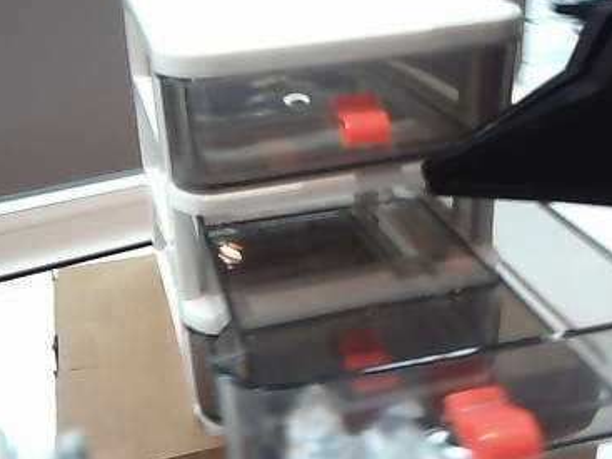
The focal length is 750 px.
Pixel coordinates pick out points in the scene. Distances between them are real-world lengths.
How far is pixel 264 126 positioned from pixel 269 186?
0.070 feet

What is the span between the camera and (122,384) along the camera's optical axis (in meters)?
0.35

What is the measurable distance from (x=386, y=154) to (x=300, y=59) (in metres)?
0.05

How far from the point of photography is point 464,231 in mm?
318

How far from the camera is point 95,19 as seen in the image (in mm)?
675

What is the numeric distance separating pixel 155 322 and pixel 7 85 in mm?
384

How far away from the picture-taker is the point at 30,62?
0.67 metres

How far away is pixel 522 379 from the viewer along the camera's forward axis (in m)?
0.21

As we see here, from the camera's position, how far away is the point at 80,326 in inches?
15.49

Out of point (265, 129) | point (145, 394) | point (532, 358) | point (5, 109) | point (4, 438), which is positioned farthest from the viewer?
point (5, 109)

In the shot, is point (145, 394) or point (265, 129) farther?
point (145, 394)

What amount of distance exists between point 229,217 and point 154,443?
4.35 inches

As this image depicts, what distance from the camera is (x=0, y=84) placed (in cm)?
66.8

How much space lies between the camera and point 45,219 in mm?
728

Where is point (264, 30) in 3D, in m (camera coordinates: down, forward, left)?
(-0.071, 0.267, 0.015)

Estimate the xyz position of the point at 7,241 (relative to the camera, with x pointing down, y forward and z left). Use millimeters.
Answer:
(11, 690, 278)

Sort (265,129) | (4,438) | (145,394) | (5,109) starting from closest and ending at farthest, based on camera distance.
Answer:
(265,129), (145,394), (4,438), (5,109)

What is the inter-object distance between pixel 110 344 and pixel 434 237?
17.0 cm

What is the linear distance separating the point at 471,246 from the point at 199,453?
139mm

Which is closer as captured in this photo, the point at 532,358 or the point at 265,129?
the point at 532,358

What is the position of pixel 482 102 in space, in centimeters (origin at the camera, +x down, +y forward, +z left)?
(-4.7, 28.5, -6.6)

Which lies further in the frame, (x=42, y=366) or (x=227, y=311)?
(x=42, y=366)

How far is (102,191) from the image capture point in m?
0.79
